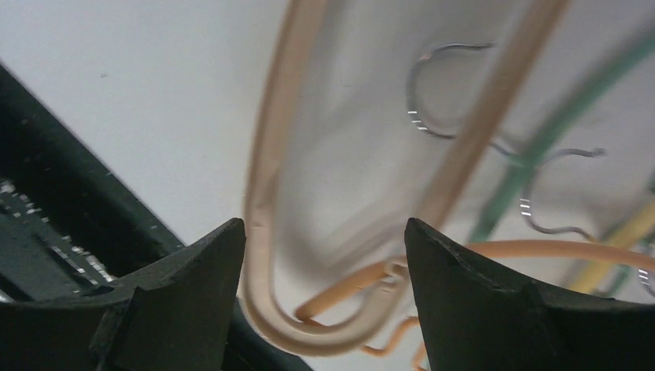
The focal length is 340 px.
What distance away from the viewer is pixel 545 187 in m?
0.199

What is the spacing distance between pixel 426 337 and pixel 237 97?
137 mm

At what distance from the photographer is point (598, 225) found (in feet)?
0.682

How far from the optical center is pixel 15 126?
16.9 centimetres

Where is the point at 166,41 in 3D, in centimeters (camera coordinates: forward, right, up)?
(16.1, -7.7, 6.9)

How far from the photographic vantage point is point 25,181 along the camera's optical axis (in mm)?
171

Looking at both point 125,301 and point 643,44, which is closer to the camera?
point 125,301

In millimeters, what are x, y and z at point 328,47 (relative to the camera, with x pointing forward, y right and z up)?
(168, 1, 69)

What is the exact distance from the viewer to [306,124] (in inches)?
6.94

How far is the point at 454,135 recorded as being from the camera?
0.608ft

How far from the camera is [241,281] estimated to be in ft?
0.569

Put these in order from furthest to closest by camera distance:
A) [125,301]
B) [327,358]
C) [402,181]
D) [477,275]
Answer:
[327,358]
[402,181]
[477,275]
[125,301]

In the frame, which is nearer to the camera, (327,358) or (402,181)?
(402,181)

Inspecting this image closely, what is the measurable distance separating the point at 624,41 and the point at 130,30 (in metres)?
0.257

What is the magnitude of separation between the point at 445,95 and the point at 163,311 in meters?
0.164

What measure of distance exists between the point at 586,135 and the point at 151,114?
0.789 ft

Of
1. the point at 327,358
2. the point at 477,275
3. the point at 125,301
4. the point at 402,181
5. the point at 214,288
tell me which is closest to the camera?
the point at 125,301

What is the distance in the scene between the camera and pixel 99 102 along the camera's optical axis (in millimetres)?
165

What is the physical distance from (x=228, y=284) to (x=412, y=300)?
0.118m

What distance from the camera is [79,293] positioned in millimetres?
183

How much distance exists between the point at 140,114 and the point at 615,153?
10.54 inches

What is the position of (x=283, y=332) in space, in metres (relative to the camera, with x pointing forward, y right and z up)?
(0.177, -0.023, -0.077)
